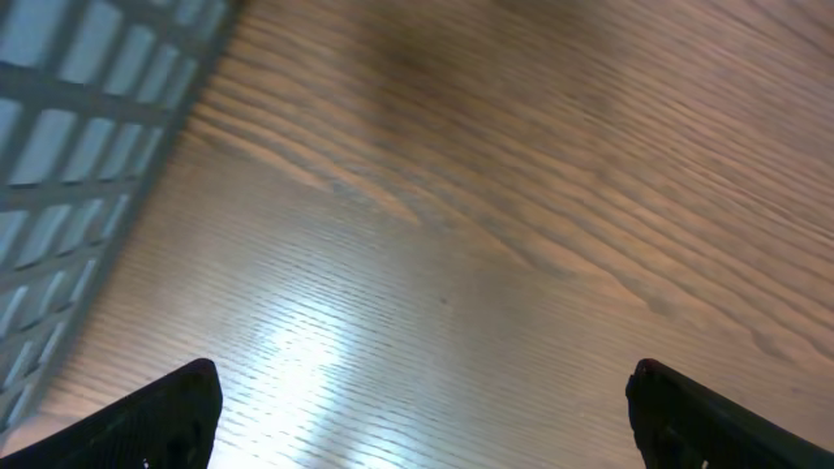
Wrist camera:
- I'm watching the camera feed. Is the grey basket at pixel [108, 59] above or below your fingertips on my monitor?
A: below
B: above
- B
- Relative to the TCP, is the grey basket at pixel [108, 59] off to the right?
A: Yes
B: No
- B
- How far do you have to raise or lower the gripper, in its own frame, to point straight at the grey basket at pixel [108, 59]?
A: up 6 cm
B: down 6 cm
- A
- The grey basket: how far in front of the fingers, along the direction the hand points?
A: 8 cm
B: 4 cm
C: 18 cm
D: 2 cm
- A
